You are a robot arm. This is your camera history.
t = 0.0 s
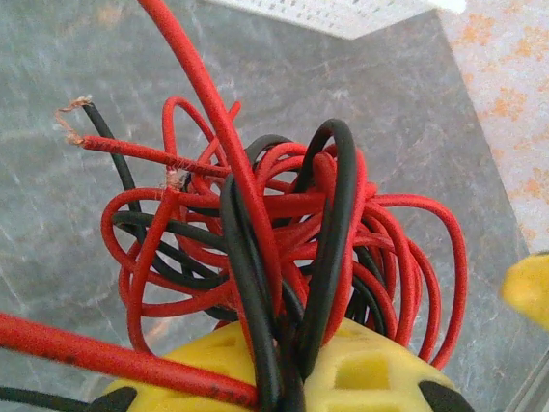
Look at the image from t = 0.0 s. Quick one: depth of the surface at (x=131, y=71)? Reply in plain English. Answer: The surface at (x=131, y=71) sits about 217 mm away.
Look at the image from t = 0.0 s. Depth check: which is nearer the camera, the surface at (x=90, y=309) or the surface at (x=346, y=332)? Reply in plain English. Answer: The surface at (x=346, y=332), I think.
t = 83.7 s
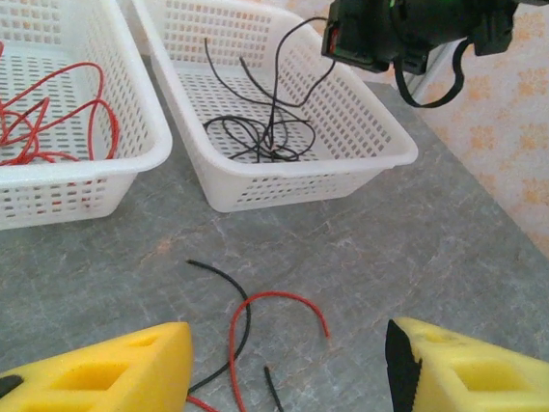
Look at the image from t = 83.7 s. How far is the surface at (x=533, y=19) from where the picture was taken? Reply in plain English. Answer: Its depth is about 619 mm.
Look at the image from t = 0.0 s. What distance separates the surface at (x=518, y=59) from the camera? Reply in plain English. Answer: Approximately 594 mm.
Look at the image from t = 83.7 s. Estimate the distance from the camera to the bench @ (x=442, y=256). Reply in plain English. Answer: Its depth is about 490 mm.
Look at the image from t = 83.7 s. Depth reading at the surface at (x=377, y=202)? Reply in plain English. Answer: About 518 mm from the camera.
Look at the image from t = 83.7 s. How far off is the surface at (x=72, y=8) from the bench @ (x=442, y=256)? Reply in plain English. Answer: It's about 559 mm.
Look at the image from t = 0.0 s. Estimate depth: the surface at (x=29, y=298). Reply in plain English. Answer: It's about 156 mm away.
